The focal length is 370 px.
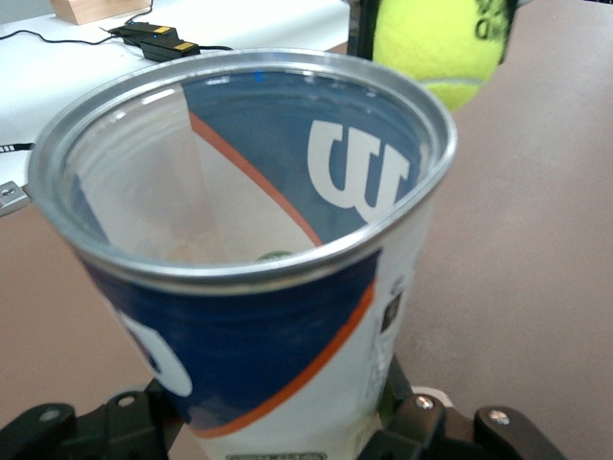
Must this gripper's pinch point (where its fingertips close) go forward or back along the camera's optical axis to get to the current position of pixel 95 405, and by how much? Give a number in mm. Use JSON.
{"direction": "forward", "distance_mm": 63}

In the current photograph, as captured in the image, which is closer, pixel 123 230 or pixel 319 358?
pixel 319 358

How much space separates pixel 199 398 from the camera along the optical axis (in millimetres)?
88

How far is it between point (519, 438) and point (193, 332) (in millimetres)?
85

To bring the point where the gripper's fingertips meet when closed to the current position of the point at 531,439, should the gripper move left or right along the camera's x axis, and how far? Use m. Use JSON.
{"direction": "right", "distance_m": 0.067}

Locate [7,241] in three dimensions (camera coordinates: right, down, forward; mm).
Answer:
(-271, 6, 329)

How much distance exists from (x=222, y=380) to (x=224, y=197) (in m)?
0.083

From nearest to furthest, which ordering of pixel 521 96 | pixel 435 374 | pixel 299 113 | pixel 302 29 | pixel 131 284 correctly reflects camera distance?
pixel 131 284, pixel 299 113, pixel 435 374, pixel 521 96, pixel 302 29

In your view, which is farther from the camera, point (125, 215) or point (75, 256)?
point (75, 256)

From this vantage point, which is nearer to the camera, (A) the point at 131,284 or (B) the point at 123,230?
(A) the point at 131,284

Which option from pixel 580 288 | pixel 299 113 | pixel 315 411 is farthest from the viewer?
pixel 580 288

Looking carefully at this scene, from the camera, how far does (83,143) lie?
0.099m

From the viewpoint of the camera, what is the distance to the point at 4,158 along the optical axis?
0.416 metres

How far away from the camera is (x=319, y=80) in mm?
121

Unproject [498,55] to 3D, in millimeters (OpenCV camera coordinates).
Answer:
(74, -70, 145)

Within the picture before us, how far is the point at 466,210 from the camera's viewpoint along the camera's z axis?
35.3cm

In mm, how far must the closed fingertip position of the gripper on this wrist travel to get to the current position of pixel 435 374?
123

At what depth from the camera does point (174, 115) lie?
0.123 metres

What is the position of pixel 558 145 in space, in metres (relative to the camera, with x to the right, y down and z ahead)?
(0.293, -0.105, 0.433)

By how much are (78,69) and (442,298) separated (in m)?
0.665

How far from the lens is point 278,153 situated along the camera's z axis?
0.454 feet

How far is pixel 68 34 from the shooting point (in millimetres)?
726

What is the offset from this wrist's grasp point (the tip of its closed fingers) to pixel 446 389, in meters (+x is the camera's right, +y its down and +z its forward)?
(0.097, 0.036, 0.069)

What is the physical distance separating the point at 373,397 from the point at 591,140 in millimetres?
481

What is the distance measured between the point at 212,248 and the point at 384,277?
0.098 metres

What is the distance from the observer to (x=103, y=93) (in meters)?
0.105

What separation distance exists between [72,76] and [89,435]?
0.658 meters
